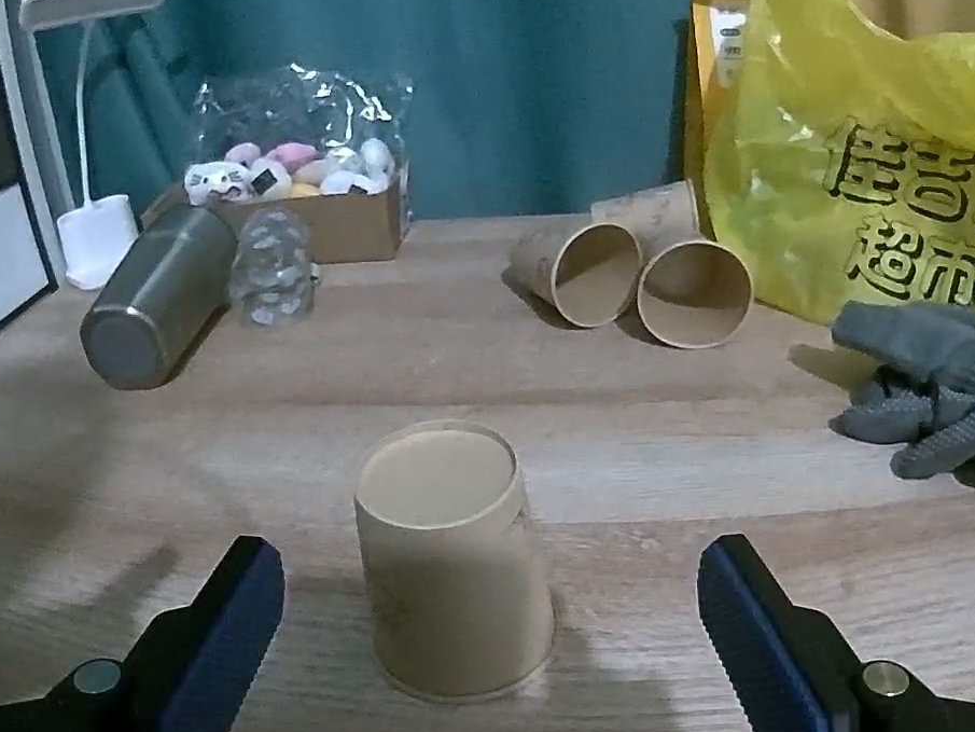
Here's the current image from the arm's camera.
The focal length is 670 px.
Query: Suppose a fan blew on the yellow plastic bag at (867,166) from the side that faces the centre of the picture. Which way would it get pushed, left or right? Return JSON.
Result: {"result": "right"}
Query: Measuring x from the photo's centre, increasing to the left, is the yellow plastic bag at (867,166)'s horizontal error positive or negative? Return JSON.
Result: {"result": "negative"}
